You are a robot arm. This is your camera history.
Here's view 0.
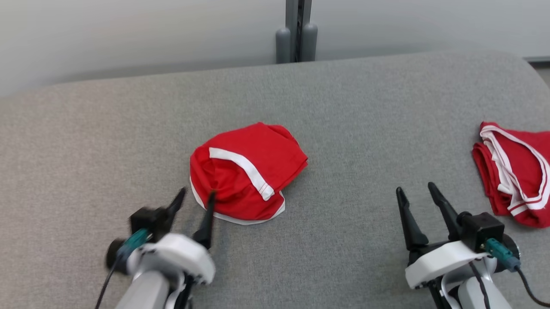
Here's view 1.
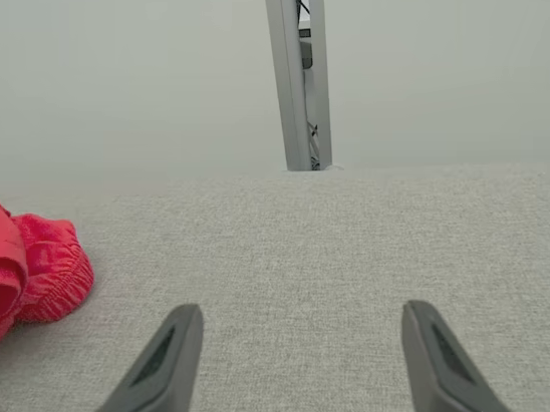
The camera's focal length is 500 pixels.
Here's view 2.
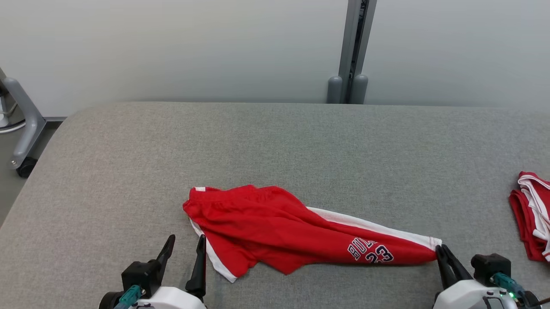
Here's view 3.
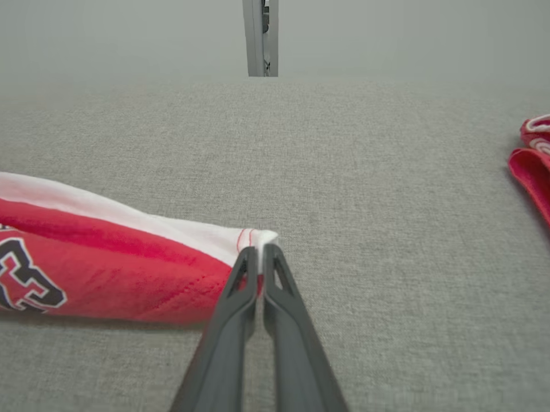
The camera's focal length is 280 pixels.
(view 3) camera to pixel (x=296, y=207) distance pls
0.171m
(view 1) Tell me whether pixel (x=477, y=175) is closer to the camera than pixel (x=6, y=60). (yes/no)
yes
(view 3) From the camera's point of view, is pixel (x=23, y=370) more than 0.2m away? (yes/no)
no
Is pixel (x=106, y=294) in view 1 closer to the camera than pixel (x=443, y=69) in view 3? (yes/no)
yes
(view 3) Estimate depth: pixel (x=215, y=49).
0.566m
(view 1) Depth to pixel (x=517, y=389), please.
0.190m
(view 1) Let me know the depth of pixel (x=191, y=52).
0.628m
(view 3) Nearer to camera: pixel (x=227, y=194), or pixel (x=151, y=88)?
pixel (x=227, y=194)
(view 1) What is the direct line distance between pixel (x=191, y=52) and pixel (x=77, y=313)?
0.443m
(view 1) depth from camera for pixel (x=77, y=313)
0.259m
